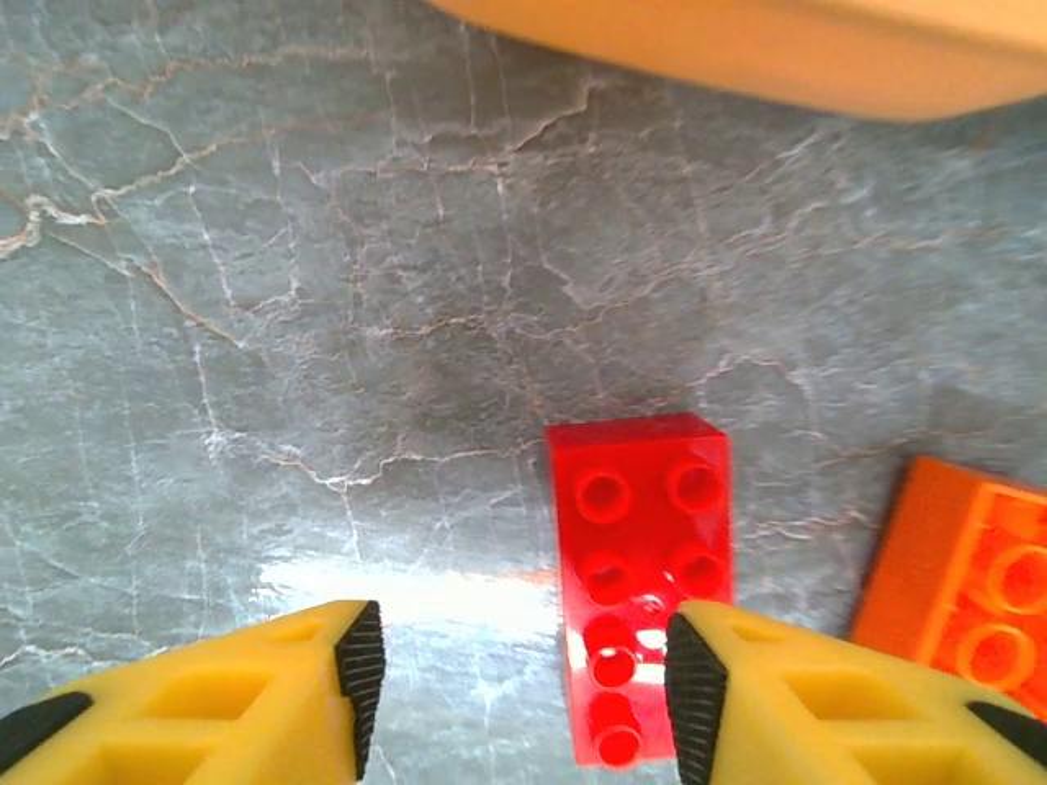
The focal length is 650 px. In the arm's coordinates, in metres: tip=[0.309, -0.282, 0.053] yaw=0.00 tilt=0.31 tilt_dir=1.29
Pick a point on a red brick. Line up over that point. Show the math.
Red brick: pixel (638, 589)
Spot straight below the gripper: (508, 530)
Gap right in the picture ≈ 0.023 m
Gap up in the picture ≈ -0.005 m
Picture right, in the arm's axes = (cos(yaw), sin(yaw)) = (cos(0.00), sin(0.00)) = (1.000, 0.000)
Picture up, in the arm's axes = (-sin(yaw), cos(yaw)) = (0.000, 1.000)
Move = gap right × picture right + gap up × picture up = 0.023 × (1.000, 0.000) + (-0.005) × (0.000, 1.000) = (0.023, -0.005) m
Target = tip + move = (0.309, -0.282) + (0.023, -0.005) = (0.332, -0.287) m
Length of the move = √(0.023² + (-0.005)²) = 0.024 m
Lined up before moving (within 0.02 m)? 0.024 ≥ 0.02, so no
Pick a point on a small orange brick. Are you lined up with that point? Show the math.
Small orange brick: pixel (974, 573)
Spot straight below the gripper: (508, 530)
Gap right in the picture ≈ 0.084 m
Gap up in the picture ≈ -0.003 m
Picture right, in the arm's axes = (cos(yaw), sin(yaw)) = (cos(0.00), sin(0.00)) = (1.000, 0.000)
Picture up, in the arm's axes = (-sin(yaw), cos(yaw)) = (0.000, 1.000)
Move = gap right × picture right + gap up × picture up = 0.084 × (1.000, 0.000) + (-0.003) × (0.000, 1.000) = (0.084, -0.003) m
Target = tip + move = (0.309, -0.282) + (0.084, -0.003) = (0.393, -0.285) m
Length of the move = √(0.084² + (-0.003)²) = 0.084 m
Lined up (within 0.02 m)? 0.084 ≥ 0.02, so no
